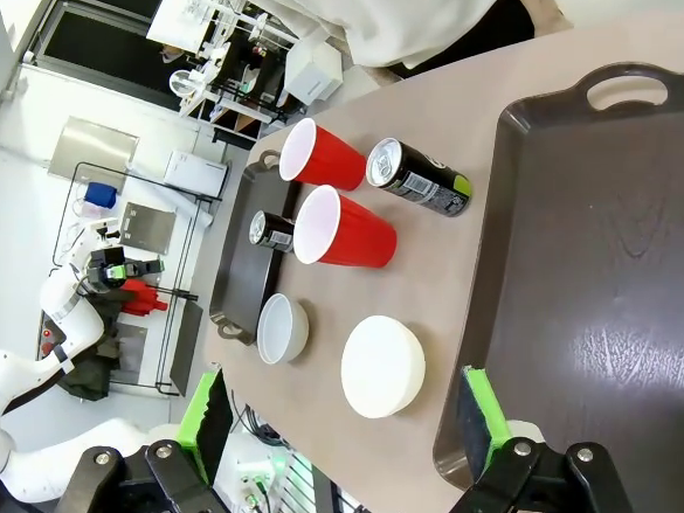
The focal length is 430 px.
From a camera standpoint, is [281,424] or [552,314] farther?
[281,424]

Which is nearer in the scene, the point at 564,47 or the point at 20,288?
the point at 564,47

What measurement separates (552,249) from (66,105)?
4947mm

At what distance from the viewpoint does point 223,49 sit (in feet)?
9.150

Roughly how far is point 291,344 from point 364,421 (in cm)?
17.6

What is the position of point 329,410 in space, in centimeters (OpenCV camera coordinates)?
(-1.8, 22.8, 60.2)

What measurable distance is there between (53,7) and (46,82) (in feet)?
3.230

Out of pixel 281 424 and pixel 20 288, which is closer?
pixel 281 424

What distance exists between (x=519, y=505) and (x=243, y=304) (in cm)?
84.8

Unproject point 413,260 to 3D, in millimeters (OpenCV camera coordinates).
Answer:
(87, 4, 515)

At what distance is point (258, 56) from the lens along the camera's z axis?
2933 millimetres

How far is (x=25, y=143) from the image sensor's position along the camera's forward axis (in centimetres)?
354.3

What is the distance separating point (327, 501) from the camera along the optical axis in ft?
2.578

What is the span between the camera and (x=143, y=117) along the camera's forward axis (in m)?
4.213

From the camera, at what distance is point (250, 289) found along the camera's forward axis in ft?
2.854

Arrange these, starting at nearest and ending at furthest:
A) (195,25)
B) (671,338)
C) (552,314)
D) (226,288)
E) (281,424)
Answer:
1. (671,338)
2. (552,314)
3. (281,424)
4. (226,288)
5. (195,25)

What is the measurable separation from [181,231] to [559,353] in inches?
183.30

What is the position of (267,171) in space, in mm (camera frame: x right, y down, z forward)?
(-170, -196, 955)

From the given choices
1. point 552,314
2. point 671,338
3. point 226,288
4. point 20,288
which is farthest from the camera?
point 20,288

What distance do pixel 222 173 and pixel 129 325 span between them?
201.0 centimetres

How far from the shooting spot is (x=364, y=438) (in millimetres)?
522

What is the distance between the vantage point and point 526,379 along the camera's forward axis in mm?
358

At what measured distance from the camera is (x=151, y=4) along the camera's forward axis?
4.008 metres
